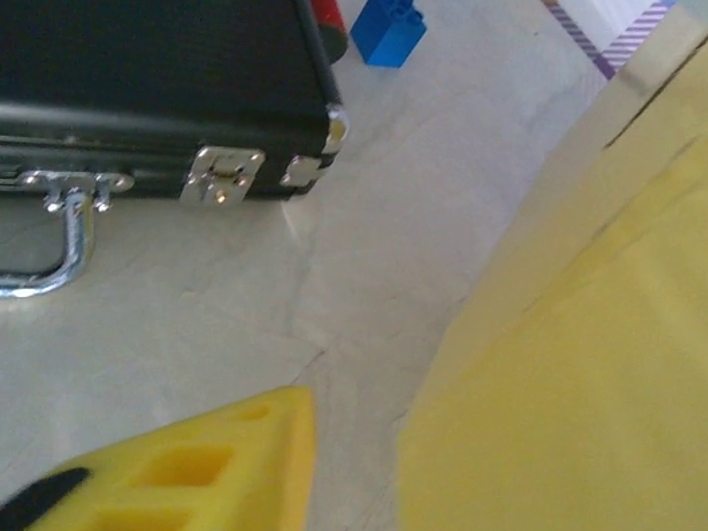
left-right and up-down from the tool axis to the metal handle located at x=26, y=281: Left: 13.9 cm, down: 2.8 cm
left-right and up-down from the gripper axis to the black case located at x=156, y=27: Left: 10.1 cm, up: 5.0 cm
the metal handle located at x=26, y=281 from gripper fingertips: 16.6 cm
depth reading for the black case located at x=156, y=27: 19.9 cm
